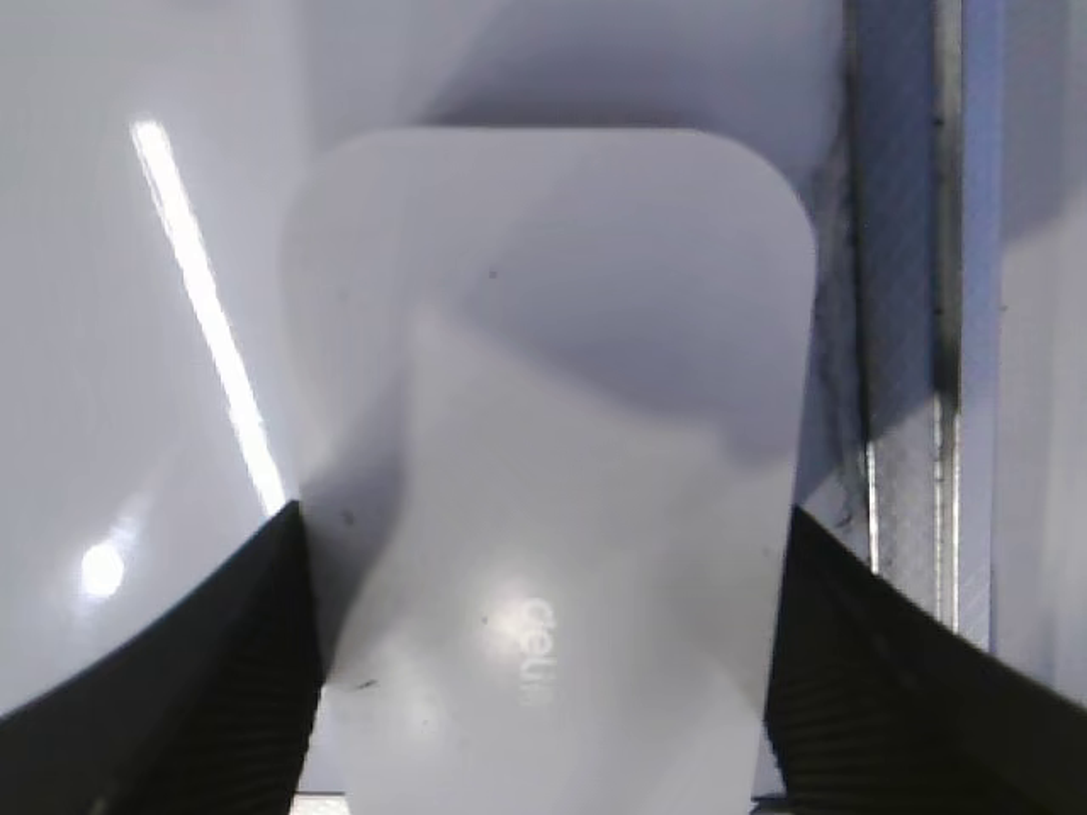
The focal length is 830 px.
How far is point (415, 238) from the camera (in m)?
0.100
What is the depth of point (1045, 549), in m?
0.149
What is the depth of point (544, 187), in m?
0.098
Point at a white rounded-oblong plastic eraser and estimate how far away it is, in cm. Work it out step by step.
Position in the image: (549, 323)
Edge pixels: (303, 472), (792, 472)
Size in the image = 792 - 303 = 489 px
Real size ≈ 6.4 cm
Depth = focal length * real size / size in the image = 830 * 6.4 / 489 = 10.9 cm
